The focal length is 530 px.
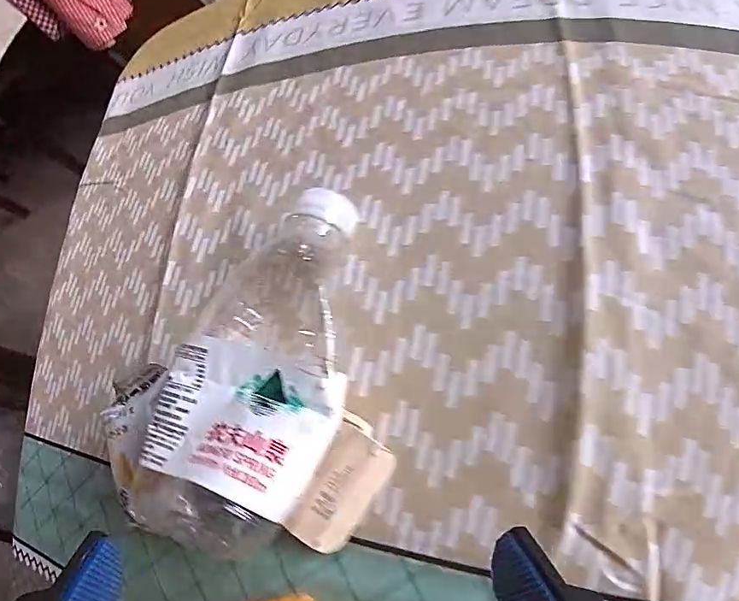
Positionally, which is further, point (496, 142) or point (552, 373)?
point (496, 142)

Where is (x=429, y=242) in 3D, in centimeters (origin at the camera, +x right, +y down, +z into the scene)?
(2.8, -2.8, 24.8)

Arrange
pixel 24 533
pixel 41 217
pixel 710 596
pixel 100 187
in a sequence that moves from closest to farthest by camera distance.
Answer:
1. pixel 710 596
2. pixel 24 533
3. pixel 100 187
4. pixel 41 217

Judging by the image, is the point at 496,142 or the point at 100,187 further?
the point at 100,187

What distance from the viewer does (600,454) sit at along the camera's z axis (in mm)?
184

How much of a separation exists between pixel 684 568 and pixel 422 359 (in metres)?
0.14

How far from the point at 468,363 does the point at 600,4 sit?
0.763ft

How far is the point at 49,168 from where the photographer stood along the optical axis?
1.99 m

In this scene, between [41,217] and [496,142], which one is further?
[41,217]

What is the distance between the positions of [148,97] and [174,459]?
0.35 m

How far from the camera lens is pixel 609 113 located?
23.3cm

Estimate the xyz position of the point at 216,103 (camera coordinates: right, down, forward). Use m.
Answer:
(-0.106, -0.149, 0.357)

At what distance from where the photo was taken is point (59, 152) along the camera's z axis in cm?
158.4

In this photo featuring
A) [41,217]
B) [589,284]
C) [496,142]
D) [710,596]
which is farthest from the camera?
[41,217]

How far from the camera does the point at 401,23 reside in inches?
12.27

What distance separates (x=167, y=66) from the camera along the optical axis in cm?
42.1

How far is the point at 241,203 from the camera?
0.31 m

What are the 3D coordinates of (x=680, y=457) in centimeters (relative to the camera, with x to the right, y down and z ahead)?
(12.2, 5.3, 17.1)

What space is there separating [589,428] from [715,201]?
0.12 m

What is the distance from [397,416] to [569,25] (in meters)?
0.24

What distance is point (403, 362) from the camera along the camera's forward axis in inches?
9.13

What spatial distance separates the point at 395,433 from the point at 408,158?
0.14 metres

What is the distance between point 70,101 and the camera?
1528 millimetres
